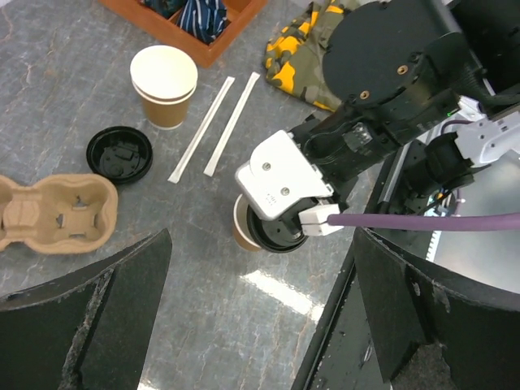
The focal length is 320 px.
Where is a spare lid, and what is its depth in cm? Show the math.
Pixel: (120, 154)
Opposite edges: (91, 137), (148, 170)
Apparent size = sqrt((148 - 91)^2 + (170 - 137)^2) = 66 px
Actual size: about 9.3 cm
Depth = focal length * actual size / apparent size = 320 * 9.3 / 66 = 45.1 cm
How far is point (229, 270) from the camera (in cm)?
47.2
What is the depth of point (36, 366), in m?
0.064
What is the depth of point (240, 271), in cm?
47.6
